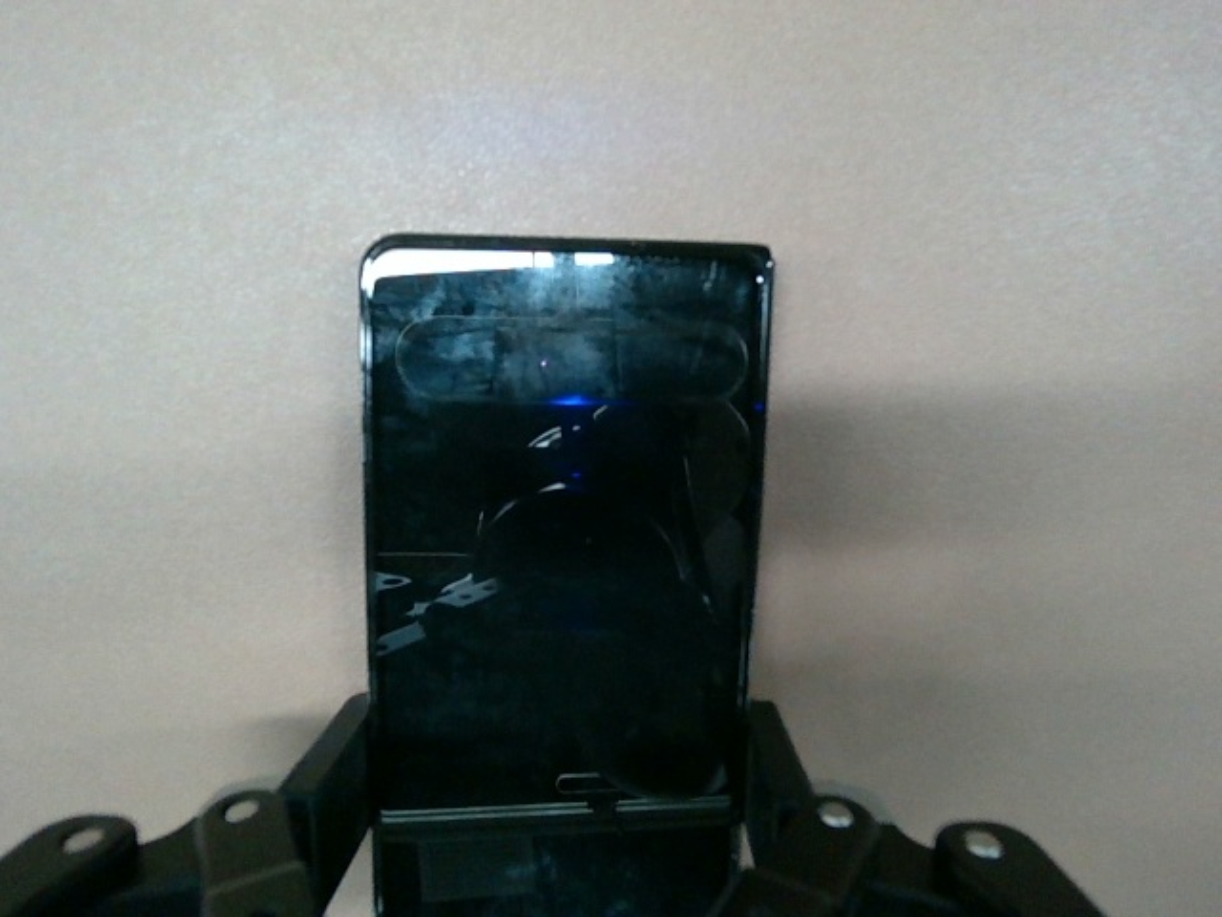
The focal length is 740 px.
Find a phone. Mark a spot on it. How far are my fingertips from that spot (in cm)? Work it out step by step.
Where the fingertips would meet: pixel (567, 730), depth ≈ 16.4 cm
Phone: pixel (566, 390), depth ≈ 13.1 cm
Forward = object depth - fingertip depth = 13.1 - 16.4 = -3.3 cm
Right of the fingertips ≈ 0.2 cm
Down from the fingertips ≈ -7.2 cm
Total distance = √(forward² + right² + down²) = √((-3.3)² + 0.2² + (-7.2)²) = 7.9 cm
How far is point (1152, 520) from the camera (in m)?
0.148
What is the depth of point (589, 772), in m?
0.143
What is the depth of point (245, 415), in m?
0.138
